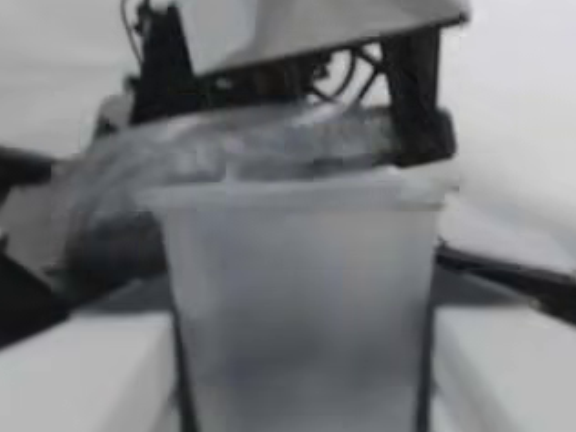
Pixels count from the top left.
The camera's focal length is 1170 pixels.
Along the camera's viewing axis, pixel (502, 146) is 0.835m out.
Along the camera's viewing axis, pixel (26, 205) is 0.618m out.
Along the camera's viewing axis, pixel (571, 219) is 0.846m out.
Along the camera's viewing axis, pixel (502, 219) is 0.852m out.
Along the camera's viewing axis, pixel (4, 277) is 0.566m out.
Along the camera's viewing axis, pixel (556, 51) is 0.810m out.
